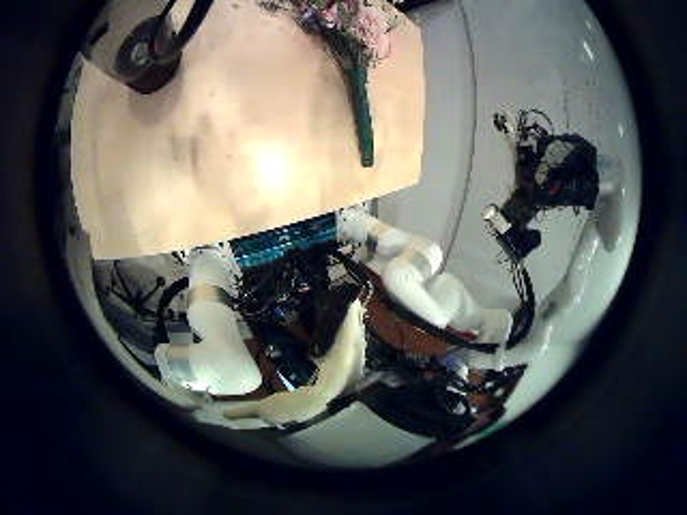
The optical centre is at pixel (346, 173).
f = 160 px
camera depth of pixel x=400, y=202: 1.366 m
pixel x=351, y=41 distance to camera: 0.300 m
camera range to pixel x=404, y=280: 0.284 m
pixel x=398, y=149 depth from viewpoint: 0.591 m
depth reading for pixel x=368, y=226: 0.475 m
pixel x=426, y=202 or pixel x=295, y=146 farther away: pixel x=426, y=202
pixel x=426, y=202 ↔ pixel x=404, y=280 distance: 1.022 m
